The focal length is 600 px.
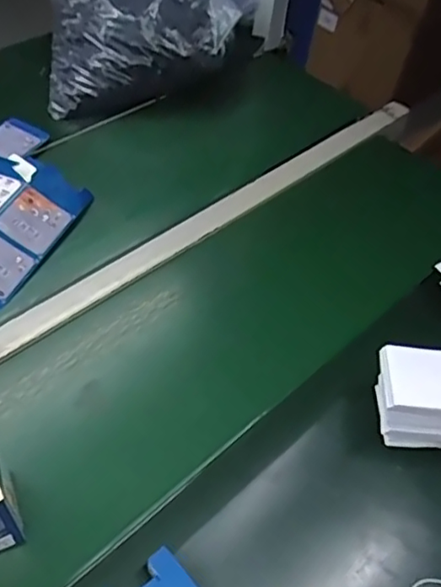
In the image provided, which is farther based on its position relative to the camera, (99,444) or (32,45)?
(32,45)

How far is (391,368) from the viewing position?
60.4cm

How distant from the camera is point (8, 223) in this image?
748 millimetres

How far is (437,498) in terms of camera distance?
60.4 centimetres

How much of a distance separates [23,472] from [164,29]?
660 millimetres

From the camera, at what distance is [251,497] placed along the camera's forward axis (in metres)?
0.590

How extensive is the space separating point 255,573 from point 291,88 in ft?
2.984

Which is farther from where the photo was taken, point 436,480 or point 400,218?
point 400,218

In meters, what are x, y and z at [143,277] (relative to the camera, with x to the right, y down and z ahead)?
(-0.098, -0.020, 0.763)

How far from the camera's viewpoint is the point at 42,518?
59.7 cm

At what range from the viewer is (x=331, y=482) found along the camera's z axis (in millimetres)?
610

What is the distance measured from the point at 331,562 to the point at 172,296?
0.352 m

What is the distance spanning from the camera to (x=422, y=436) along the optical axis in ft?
2.035

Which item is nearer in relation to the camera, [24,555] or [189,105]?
[24,555]

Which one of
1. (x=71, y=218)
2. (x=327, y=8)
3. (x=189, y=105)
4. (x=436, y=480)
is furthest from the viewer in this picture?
(x=327, y=8)

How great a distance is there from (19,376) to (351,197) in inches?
24.51

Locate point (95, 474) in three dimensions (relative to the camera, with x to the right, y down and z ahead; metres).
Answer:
(-0.135, 0.196, 0.634)

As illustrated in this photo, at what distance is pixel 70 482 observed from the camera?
0.622m

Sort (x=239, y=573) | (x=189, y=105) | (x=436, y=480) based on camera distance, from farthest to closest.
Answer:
1. (x=189, y=105)
2. (x=436, y=480)
3. (x=239, y=573)

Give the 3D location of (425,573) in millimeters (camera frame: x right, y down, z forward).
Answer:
(191, 263, 554)

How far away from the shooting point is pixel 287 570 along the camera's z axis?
54.9 cm

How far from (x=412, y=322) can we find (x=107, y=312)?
0.383m

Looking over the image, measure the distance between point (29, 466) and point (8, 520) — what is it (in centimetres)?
11.9
